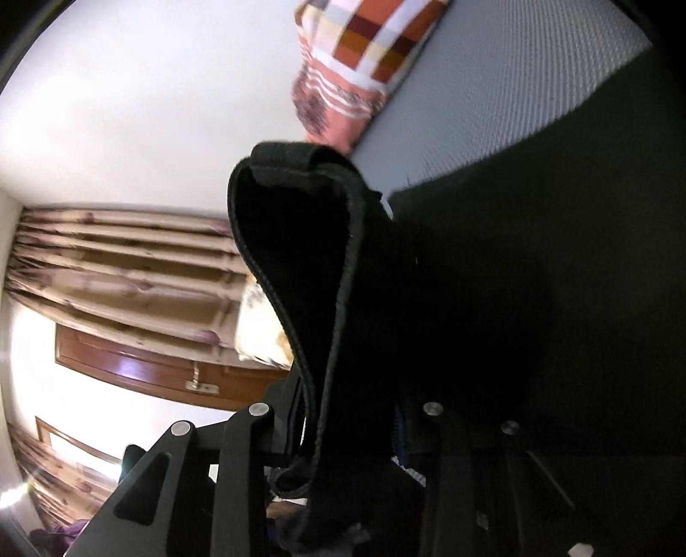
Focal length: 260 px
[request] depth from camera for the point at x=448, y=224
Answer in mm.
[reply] approximately 158 mm
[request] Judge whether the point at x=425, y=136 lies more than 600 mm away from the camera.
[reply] no
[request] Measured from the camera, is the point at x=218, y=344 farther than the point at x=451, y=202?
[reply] yes
